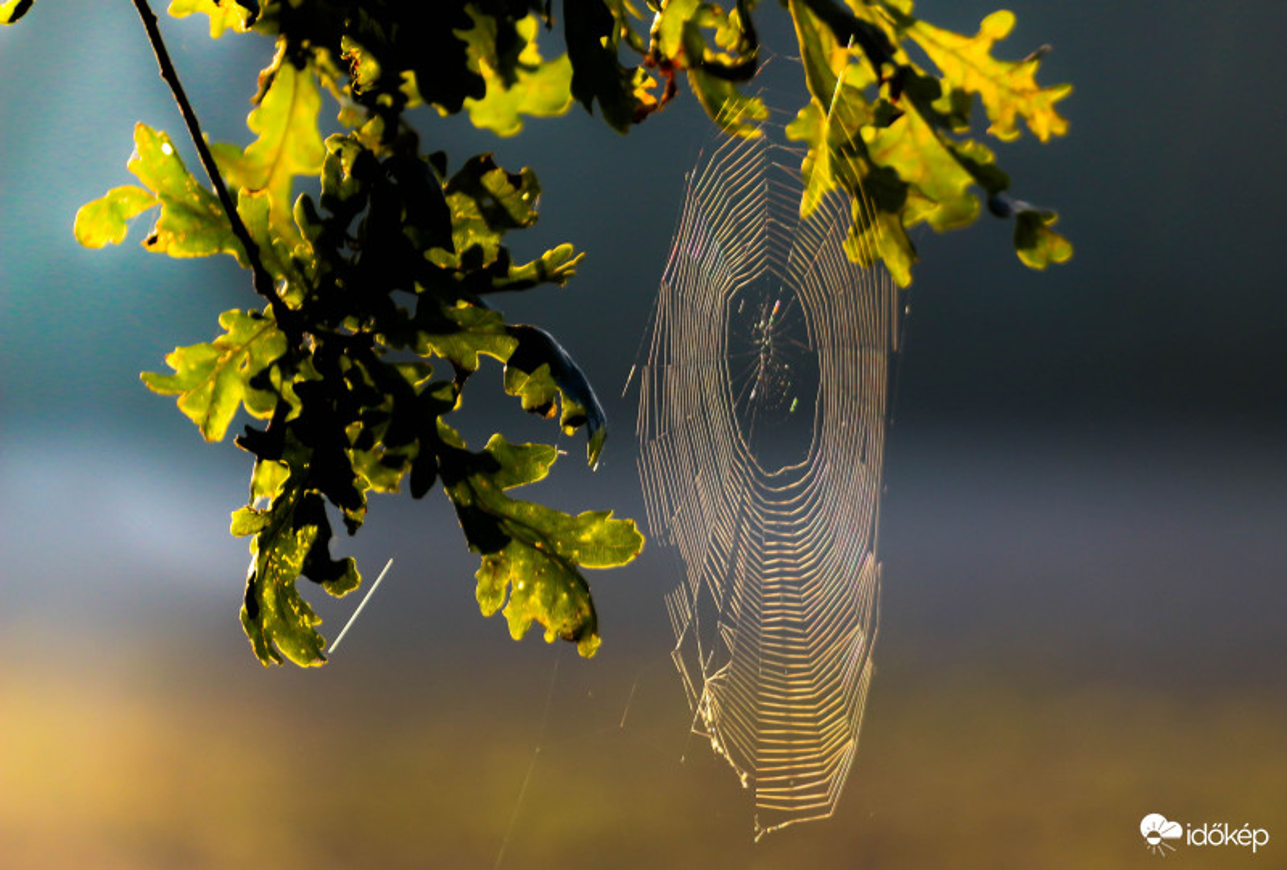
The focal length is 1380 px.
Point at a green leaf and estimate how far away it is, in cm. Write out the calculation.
Position in the image: (533, 542)
Endpoints: (464, 451), (599, 642)
Apparent span = sqrt((599 - 464)^2 + (642 - 451)^2) = 234 px
True span ≈ 8.8 cm
Distance from the camera = focal length * true span / apparent span = 1380 * 8.8 / 234 = 51.9 cm
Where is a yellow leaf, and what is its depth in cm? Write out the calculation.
Position in the image: (995, 76)
Endpoints: (912, 21), (1064, 132)
Apparent span = sqrt((1064 - 912)^2 + (132 - 21)^2) = 188 px
True span ≈ 7.6 cm
Distance from the camera = focal length * true span / apparent span = 1380 * 7.6 / 188 = 55.8 cm
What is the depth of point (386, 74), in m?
0.481
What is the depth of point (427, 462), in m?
0.500
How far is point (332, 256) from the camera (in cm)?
50.2
